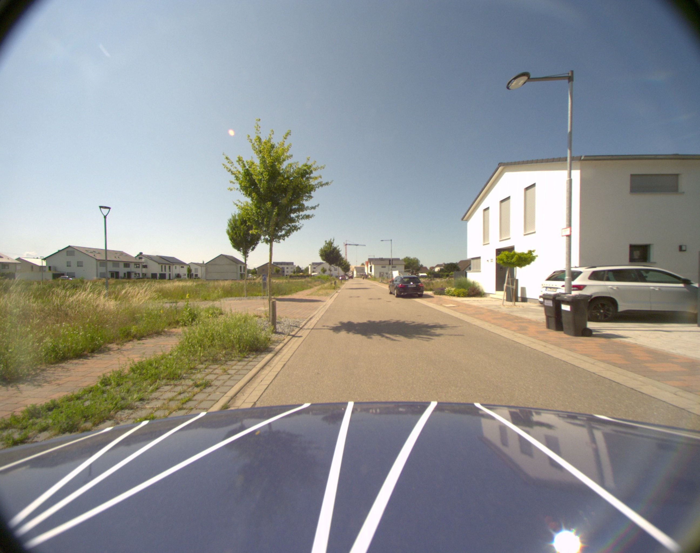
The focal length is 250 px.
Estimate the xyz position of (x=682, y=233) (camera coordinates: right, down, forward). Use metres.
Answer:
(12.22, -1.68, 9.09)

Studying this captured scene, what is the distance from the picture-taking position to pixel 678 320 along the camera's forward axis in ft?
25.5

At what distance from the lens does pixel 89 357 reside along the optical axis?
465 cm

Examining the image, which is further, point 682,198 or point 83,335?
point 682,198

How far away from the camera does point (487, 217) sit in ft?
51.5

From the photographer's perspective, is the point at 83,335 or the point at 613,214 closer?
the point at 83,335

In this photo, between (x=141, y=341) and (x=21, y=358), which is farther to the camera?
(x=141, y=341)

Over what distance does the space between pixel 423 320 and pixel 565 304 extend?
4070 mm

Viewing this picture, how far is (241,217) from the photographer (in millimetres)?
7307

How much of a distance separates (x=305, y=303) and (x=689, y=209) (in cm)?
1657

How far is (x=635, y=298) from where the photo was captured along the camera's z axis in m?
6.73

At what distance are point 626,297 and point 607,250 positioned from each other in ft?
11.3

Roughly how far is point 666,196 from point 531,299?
5.67m

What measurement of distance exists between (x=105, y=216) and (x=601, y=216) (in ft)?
79.6

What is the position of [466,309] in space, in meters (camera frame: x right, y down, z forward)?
(5.08, 1.33, 10.81)

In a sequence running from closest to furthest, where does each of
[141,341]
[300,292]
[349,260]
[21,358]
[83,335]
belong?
[21,358] < [83,335] < [141,341] < [300,292] < [349,260]

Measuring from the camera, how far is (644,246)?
9.08 metres

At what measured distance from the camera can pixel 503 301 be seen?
13.3 metres

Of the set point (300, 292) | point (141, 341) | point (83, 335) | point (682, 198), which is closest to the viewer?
point (83, 335)

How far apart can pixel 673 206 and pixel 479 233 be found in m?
8.12

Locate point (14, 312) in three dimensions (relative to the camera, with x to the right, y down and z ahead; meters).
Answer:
(-9.63, 0.93, 7.03)

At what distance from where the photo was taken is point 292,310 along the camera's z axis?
11669 millimetres

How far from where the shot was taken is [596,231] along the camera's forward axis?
9.10m
